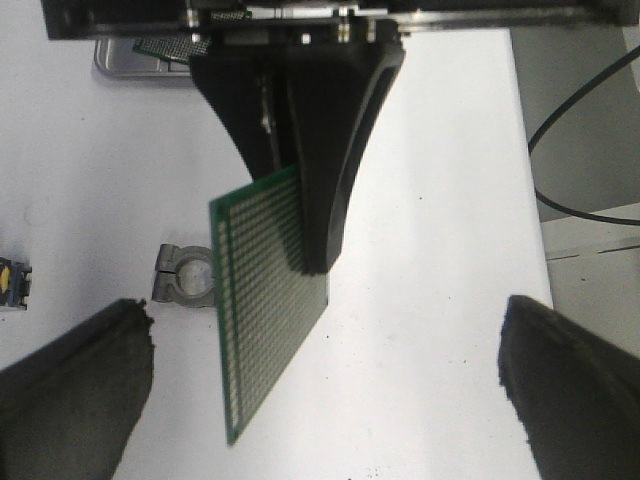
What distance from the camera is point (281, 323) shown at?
0.432ft

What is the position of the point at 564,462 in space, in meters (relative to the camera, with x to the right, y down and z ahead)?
(0.040, 0.040, 0.081)

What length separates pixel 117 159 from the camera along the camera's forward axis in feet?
1.175

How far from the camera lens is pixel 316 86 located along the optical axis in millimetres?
117

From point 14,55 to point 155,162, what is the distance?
0.487 ft

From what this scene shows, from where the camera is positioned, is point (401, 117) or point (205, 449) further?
point (401, 117)

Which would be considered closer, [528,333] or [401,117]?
[528,333]

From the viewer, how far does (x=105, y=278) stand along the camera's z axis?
1.089ft

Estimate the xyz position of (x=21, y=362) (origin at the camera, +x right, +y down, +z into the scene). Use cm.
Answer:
(-4.5, 2.2, 7.5)

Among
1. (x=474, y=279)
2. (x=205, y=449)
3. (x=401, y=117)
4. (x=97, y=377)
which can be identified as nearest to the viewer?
(x=97, y=377)

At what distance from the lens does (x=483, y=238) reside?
0.340 meters

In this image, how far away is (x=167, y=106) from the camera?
0.371m

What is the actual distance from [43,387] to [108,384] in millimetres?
17

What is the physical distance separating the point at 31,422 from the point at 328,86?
8.7cm

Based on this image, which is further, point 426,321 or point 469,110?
point 469,110

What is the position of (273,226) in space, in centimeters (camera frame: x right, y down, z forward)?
(-1.2, 0.2, 11.9)

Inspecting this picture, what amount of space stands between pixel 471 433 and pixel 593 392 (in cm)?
25.9

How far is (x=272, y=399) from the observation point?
31.0cm

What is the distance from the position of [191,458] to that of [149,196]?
0.174 metres

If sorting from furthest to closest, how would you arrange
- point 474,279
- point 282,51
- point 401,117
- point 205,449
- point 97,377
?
point 401,117 > point 474,279 > point 205,449 > point 282,51 > point 97,377

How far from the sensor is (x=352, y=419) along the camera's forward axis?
1.006 feet

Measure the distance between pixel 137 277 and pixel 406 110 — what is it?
22.7 centimetres

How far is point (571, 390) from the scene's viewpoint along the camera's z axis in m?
0.080
